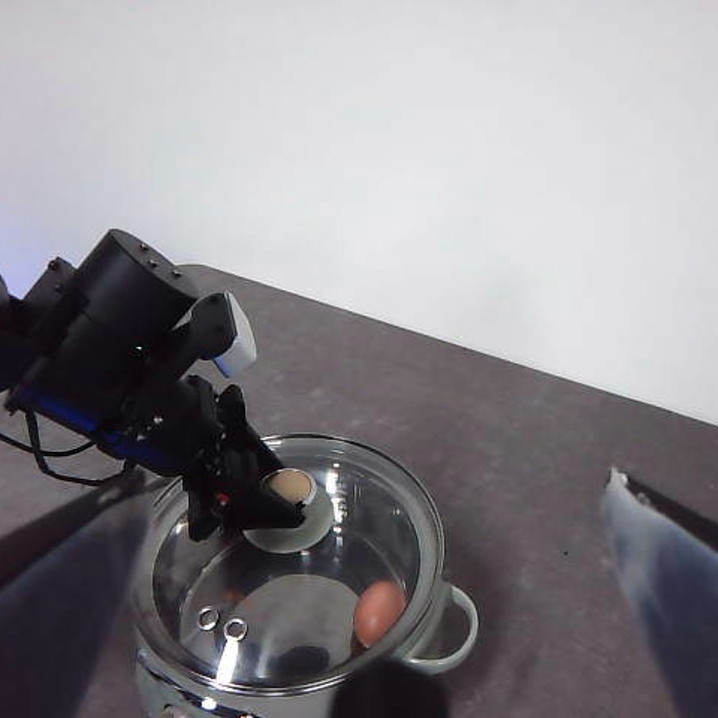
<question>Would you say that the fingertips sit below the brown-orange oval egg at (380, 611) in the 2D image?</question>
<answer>No.</answer>
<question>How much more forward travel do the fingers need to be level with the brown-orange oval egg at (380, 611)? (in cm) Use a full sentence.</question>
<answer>The fingertips would draw even with the brown-orange oval egg at (380, 611) after a forward move of 30.6cm.</answer>
